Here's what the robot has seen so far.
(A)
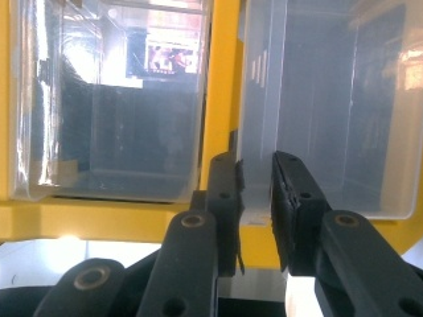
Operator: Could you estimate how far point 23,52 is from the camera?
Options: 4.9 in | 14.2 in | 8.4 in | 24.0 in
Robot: 4.9 in
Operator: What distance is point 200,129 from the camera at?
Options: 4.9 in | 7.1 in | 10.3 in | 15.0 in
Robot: 4.9 in
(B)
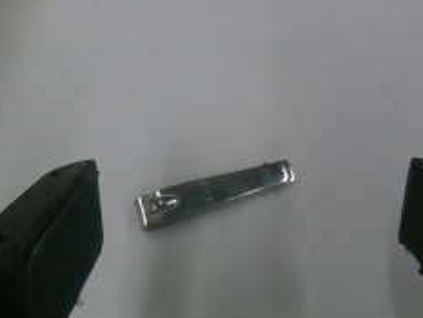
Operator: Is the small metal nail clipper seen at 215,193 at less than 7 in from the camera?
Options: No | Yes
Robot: Yes
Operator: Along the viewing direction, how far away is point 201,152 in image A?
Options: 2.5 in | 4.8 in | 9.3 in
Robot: 4.8 in
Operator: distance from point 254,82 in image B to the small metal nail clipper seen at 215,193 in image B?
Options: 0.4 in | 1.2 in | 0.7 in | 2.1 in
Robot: 2.1 in
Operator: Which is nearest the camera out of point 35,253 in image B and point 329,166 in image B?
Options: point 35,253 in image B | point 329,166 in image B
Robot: point 35,253 in image B
